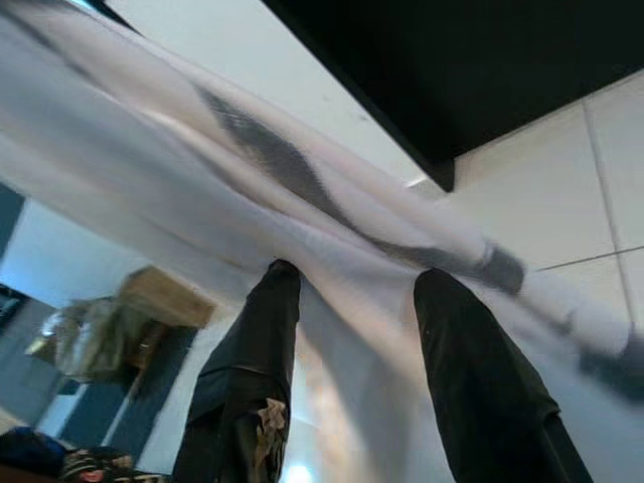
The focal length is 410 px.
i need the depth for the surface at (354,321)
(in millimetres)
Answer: Roughly 107 millimetres from the viewpoint.
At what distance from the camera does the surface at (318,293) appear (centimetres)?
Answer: Depth: 10.7 centimetres.
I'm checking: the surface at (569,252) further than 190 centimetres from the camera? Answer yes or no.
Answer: no
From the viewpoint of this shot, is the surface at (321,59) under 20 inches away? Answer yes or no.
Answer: no
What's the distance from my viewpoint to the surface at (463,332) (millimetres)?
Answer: Its depth is about 79 millimetres.
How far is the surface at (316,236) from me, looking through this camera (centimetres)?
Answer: The surface at (316,236) sits about 11.2 centimetres away.
